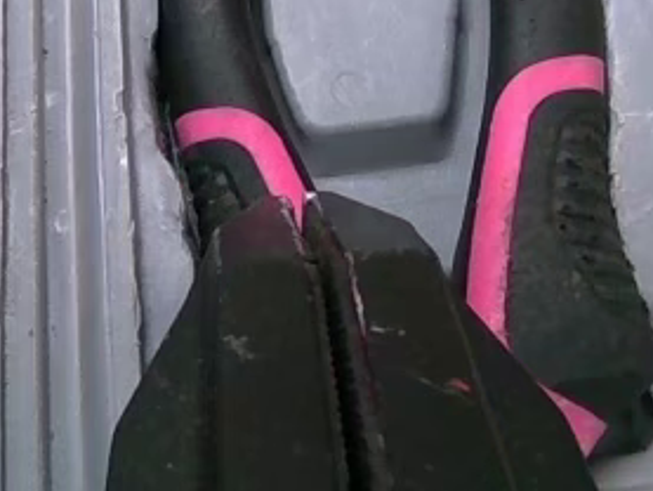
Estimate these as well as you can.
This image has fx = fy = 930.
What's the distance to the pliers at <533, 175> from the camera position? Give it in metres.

Around 0.106 m.

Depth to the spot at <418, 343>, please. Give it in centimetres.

Somewhere near 7.0 cm.

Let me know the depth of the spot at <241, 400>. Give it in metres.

About 0.063 m from the camera.

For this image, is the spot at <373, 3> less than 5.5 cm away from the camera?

No.

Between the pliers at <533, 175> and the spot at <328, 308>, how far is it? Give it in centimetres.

That's roughly 3.9 cm.

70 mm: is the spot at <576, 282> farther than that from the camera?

Yes.

